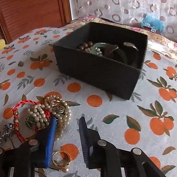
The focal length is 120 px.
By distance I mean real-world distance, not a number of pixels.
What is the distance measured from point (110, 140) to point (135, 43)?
182 mm

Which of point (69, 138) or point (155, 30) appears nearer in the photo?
point (69, 138)

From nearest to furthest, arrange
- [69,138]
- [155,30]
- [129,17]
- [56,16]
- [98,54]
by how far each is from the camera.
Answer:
[69,138] < [98,54] < [56,16] < [155,30] < [129,17]

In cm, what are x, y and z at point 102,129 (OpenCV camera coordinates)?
(1.9, 4.9, 13.5)

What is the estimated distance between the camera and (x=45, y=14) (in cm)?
90.3

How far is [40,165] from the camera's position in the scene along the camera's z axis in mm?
55

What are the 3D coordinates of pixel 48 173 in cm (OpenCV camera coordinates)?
(-3.9, 9.3, 9.7)

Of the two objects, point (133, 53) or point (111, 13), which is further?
point (111, 13)

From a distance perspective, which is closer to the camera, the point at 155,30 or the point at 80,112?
the point at 80,112

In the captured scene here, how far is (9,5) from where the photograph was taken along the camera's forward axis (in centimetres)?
54.2

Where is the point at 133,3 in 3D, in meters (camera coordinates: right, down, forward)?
(0.783, -1.327, 1.377)

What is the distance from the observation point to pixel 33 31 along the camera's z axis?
0.36m

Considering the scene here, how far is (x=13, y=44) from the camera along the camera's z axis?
0.31 m

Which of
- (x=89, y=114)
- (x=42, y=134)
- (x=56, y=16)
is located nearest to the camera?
(x=42, y=134)

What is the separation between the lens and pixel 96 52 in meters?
0.22

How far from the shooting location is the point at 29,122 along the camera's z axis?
0.429 feet

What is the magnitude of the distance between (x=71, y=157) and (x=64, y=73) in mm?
134

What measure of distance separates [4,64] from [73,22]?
1.15 m

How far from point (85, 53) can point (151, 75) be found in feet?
0.45

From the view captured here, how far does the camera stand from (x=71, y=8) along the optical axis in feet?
6.15

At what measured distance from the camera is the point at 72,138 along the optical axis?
12.6 cm

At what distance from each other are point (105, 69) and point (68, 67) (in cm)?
6.4

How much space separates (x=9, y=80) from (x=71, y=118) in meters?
0.15
